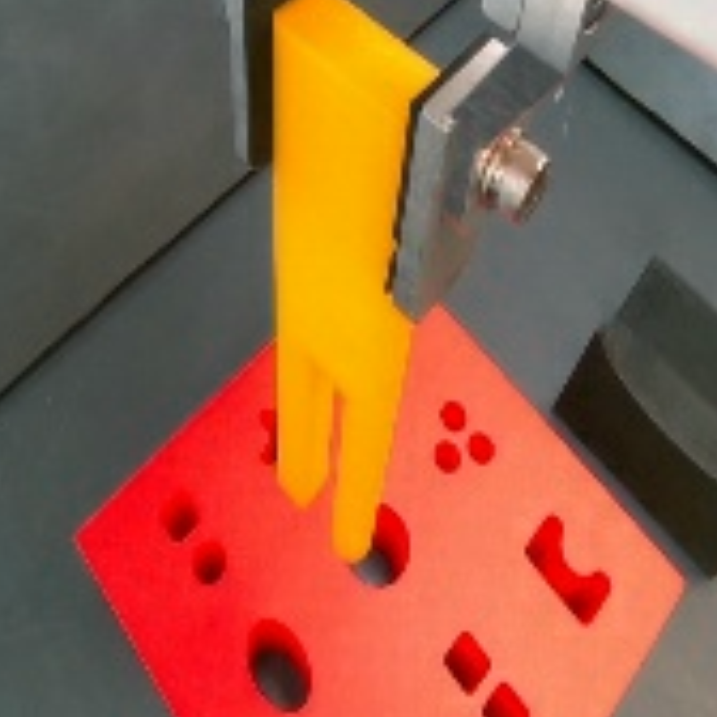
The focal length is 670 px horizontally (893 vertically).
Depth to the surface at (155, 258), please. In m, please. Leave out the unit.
0.460
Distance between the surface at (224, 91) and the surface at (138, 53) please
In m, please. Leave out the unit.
0.064
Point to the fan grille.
not visible
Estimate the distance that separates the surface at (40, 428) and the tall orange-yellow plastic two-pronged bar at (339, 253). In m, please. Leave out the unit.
0.319
